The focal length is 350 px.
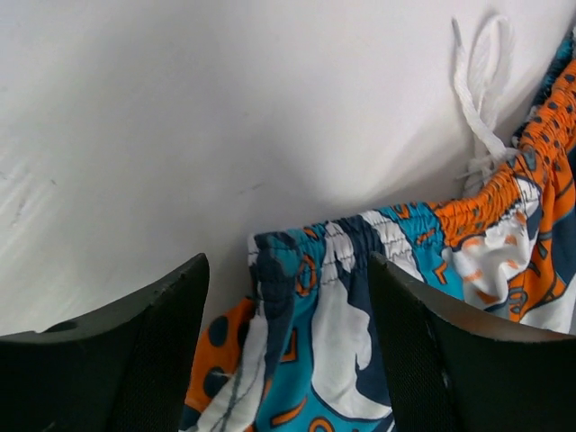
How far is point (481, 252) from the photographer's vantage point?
7.42 inches

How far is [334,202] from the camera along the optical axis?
0.17 m

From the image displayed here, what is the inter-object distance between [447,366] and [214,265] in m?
0.11

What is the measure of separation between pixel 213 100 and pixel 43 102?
5.8 cm

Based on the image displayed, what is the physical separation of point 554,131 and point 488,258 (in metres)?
0.08

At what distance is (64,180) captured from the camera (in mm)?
130

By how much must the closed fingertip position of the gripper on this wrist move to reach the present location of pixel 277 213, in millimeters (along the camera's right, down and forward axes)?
(-1, -18, 16)

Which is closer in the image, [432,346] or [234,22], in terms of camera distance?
[432,346]

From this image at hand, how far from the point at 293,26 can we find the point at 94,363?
0.14m

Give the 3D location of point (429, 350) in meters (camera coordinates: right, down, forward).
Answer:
(0.034, 0.032, 0.083)

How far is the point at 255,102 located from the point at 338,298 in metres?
0.09

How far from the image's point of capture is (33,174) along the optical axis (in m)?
0.13

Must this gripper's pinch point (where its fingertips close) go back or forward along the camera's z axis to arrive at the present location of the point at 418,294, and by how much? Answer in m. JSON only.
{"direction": "back", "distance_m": 0.050}

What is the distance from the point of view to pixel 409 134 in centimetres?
18.3

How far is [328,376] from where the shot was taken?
15.0cm

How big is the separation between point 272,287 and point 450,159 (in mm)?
127

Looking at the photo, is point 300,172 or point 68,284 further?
point 300,172

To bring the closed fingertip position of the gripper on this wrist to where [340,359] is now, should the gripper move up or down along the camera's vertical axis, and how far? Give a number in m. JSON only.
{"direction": "down", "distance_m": 0.045}

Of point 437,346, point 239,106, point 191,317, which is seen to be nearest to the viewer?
point 437,346

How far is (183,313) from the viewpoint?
11.7 centimetres

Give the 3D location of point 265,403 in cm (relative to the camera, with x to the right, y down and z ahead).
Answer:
(-0.7, 7.3, 13.7)

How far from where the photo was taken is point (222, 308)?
163 mm

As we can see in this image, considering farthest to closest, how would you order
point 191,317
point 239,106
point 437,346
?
point 239,106, point 191,317, point 437,346

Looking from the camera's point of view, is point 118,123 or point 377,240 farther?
point 377,240

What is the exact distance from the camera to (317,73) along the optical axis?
0.16 metres

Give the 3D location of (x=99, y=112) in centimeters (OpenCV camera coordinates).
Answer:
(-6.6, -3.7, 13.0)

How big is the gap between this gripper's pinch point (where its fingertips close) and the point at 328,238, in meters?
0.03
